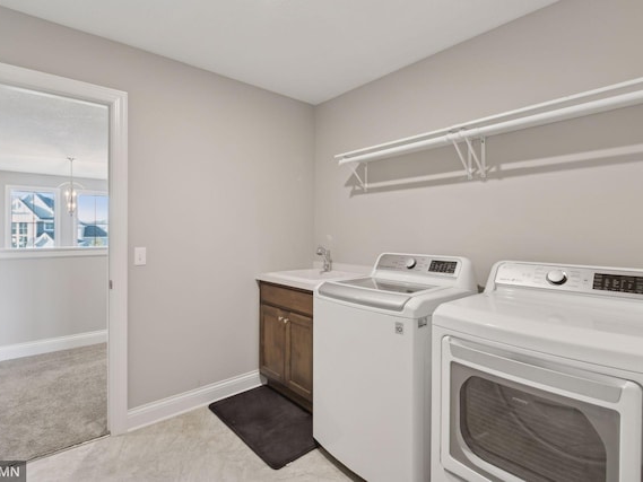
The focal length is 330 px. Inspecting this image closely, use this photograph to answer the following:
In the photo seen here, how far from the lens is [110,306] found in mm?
2003

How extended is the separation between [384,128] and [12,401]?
3423 millimetres

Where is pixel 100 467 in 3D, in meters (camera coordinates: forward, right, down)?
(1.71, -1.18, 1.20)

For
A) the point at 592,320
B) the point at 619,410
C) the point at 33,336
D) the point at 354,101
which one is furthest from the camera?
the point at 33,336

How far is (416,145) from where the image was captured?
2.08 metres

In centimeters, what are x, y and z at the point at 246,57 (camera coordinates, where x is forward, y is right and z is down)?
(221, -50, -124)

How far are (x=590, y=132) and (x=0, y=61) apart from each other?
2.95 m

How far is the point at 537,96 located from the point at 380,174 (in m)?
1.06

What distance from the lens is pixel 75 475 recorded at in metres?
1.65

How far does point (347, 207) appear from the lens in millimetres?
2806

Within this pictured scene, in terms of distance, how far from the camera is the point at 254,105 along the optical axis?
266cm

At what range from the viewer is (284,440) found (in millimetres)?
2003

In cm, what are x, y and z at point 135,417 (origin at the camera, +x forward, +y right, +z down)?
(207, -119, 113)

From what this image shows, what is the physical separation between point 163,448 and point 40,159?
5.46 m

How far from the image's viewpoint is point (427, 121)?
225 centimetres

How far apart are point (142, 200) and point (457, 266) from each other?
1974 mm

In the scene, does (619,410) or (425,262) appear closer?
(619,410)

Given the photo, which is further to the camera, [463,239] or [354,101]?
[354,101]

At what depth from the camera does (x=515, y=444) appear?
3.76 ft

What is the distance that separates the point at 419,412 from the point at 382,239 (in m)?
1.33

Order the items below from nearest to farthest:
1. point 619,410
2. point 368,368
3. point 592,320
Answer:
point 619,410 < point 592,320 < point 368,368

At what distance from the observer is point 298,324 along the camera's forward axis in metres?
2.30

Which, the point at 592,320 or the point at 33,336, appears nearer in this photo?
the point at 592,320
